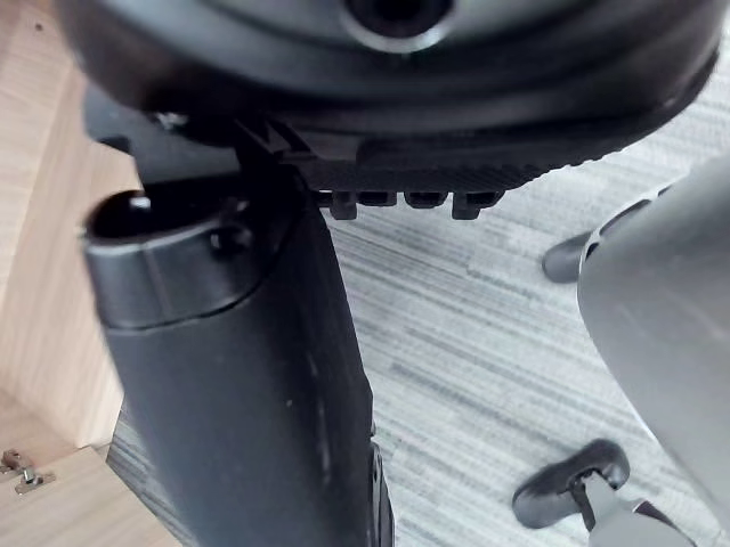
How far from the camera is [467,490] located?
0.59m

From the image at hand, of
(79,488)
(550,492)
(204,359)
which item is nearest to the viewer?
(204,359)

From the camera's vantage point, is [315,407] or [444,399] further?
[444,399]

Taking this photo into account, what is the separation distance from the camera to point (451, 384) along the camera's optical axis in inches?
23.53

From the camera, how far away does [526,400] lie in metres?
0.56

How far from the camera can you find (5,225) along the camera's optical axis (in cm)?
74.3

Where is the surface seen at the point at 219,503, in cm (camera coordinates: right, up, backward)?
(-2.6, -3.9, -6.0)

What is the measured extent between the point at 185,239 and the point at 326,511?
5.7 centimetres

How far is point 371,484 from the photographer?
83mm

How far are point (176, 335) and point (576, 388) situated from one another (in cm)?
62.3

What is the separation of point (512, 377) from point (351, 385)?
1.856ft

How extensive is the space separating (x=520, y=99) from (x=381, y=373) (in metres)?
0.63

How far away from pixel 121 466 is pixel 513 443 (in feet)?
2.65

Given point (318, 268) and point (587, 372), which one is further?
point (587, 372)

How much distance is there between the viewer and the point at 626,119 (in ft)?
0.16

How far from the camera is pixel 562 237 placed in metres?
0.55

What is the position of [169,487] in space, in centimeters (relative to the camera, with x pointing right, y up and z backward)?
(-3.7, -3.8, -6.3)

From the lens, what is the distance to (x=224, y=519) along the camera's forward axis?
6.1cm

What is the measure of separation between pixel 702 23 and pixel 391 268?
1.959 feet

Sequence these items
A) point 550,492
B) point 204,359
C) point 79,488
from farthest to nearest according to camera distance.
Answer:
point 79,488, point 550,492, point 204,359

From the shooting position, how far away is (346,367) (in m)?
0.07

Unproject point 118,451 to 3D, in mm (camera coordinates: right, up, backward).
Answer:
(-566, -386, -765)

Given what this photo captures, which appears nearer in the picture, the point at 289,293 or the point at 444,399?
the point at 289,293
